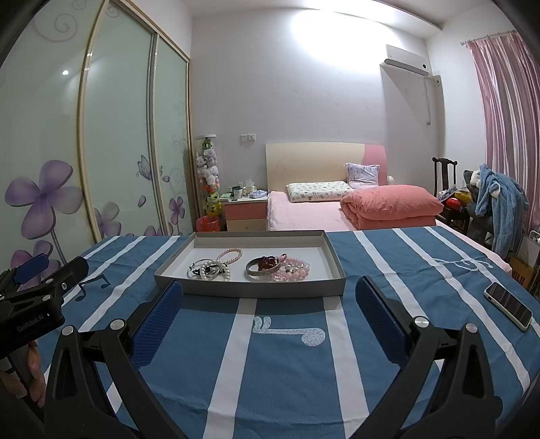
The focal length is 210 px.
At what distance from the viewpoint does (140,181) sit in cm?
132.4

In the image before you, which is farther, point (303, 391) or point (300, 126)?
point (300, 126)

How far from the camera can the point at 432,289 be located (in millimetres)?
271

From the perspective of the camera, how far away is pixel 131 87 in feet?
3.408

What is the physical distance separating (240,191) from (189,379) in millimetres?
2131

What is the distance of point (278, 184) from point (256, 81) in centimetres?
127.1

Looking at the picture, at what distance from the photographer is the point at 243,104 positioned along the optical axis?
83.94 inches

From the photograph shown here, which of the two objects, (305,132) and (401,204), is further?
(305,132)

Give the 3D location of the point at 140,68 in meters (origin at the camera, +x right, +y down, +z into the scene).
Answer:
(-1.019, -1.191, 1.070)

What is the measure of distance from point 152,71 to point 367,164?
2.465 m

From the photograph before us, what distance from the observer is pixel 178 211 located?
1.960 meters

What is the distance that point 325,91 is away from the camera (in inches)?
81.27

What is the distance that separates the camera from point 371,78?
1979 mm

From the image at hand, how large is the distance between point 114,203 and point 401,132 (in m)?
3.121

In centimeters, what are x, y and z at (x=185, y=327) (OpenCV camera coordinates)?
(-12.0, 15.5, 25.4)

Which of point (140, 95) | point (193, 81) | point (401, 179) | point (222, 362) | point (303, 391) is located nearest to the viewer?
point (303, 391)

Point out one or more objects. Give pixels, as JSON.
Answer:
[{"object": "phone", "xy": [509, 306]}]

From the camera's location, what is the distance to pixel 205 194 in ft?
7.482
